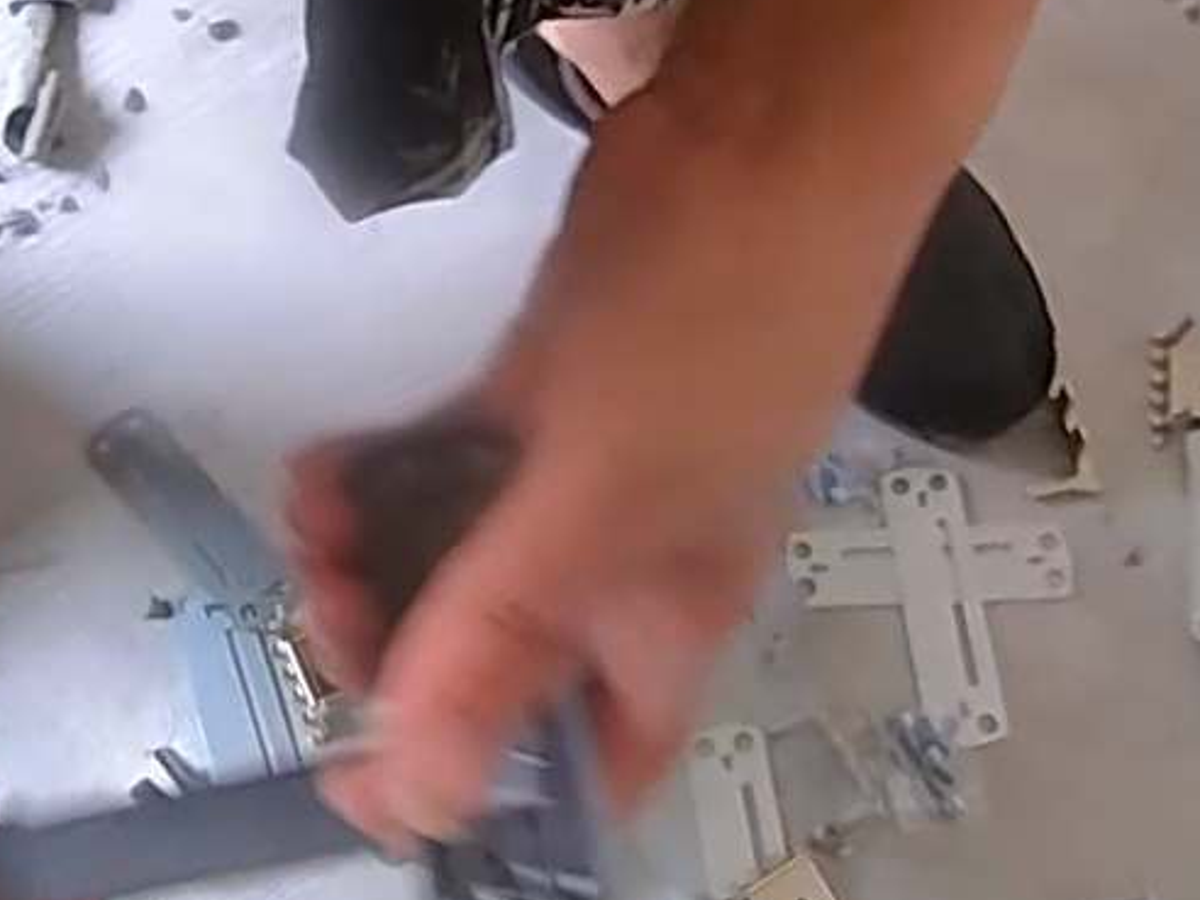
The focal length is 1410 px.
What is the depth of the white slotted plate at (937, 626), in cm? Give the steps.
Opposite edges: (914, 467), (971, 750)
True span ≈ 9.7 cm
Span in the image = √((971 − 914)² + (750 − 467)²) = 289 px
Distance from the camera = focal length × true span / span in the image = 1410 × 9.7 / 289 = 47.3 cm
